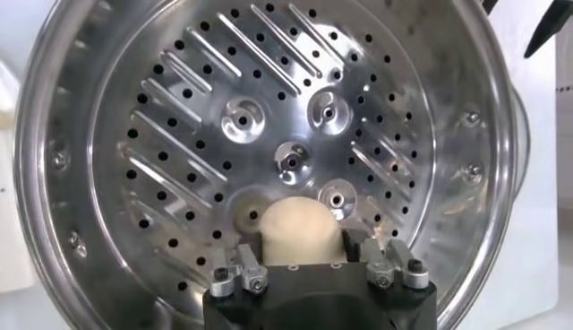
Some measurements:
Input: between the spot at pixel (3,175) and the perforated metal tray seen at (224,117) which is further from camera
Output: the perforated metal tray seen at (224,117)
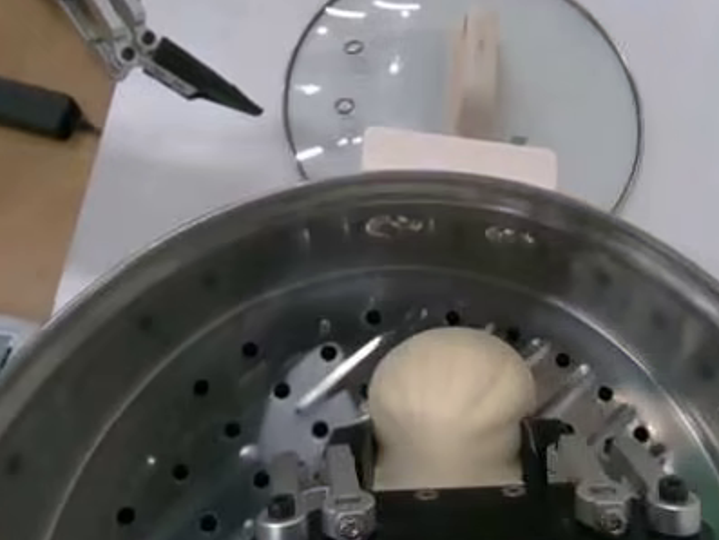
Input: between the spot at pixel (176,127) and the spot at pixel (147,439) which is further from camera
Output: the spot at pixel (176,127)
